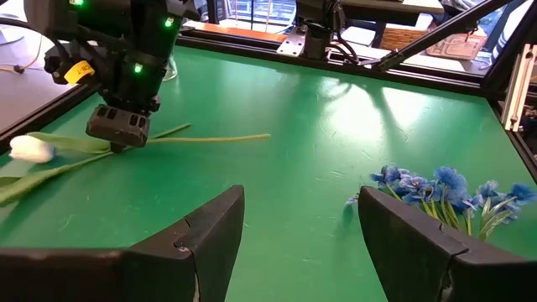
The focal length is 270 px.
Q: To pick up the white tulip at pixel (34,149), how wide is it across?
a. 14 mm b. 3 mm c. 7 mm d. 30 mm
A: d. 30 mm
